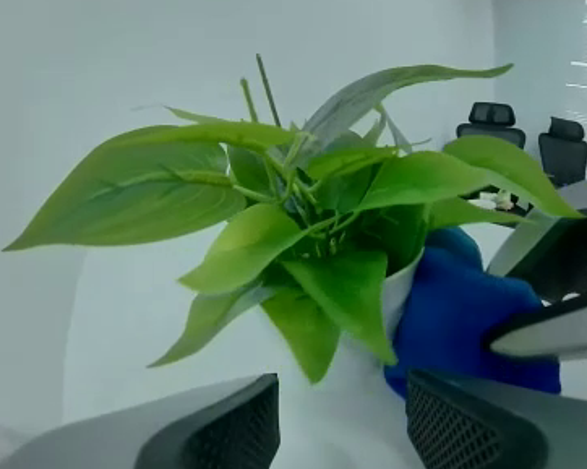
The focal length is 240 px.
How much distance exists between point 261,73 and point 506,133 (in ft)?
5.25

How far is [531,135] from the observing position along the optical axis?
1.41m

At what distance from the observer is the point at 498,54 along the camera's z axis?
4.537 feet

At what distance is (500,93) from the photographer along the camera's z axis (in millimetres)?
1497

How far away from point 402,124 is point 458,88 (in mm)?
942

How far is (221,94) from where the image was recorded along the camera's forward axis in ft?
2.42

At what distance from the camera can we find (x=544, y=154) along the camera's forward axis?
120.3cm

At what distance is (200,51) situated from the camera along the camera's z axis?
654mm

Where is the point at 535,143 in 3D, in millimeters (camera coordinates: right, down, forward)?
(1932, -818, 1396)

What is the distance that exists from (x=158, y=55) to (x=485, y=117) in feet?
6.13

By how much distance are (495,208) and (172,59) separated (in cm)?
170.3

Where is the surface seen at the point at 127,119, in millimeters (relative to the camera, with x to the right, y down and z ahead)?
(-455, -314, 600)

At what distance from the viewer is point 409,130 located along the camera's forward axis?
1.36m

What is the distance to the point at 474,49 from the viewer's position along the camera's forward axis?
150.1 cm

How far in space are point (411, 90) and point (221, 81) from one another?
1134mm

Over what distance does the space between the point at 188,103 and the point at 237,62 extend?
0.690 ft

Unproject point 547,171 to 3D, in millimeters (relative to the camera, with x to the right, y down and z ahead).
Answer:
(1788, -519, 1205)

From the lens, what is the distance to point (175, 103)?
0.67 m
